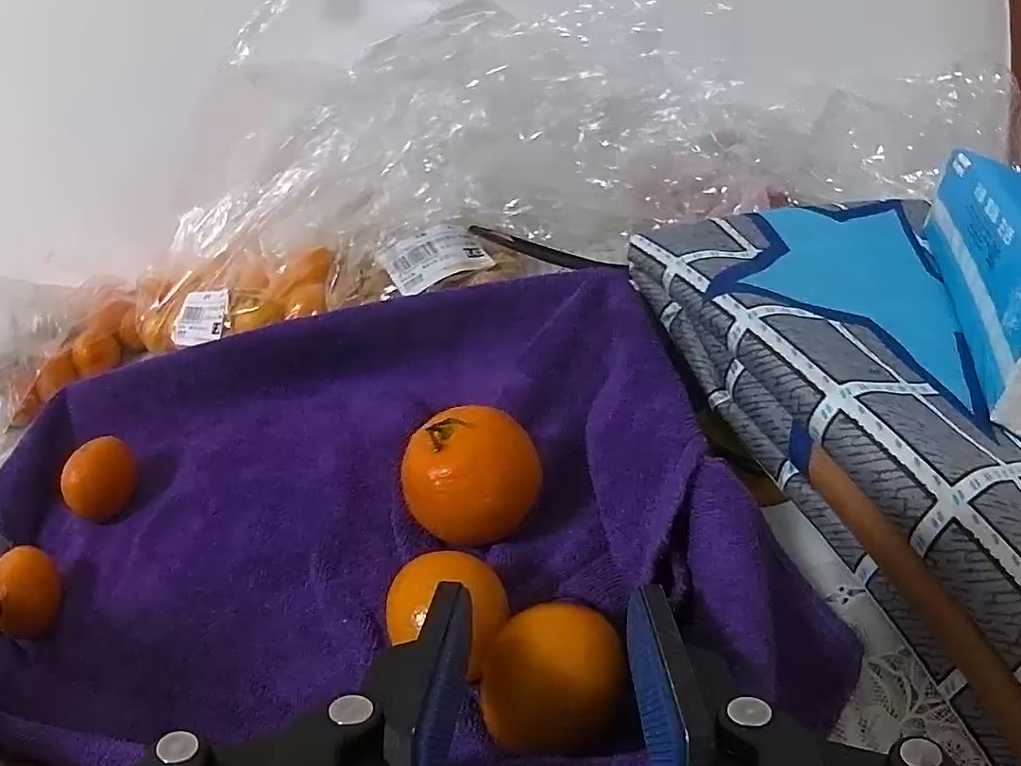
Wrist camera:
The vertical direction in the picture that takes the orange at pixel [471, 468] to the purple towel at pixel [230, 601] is down.
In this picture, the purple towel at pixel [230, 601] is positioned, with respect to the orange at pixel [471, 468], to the left.
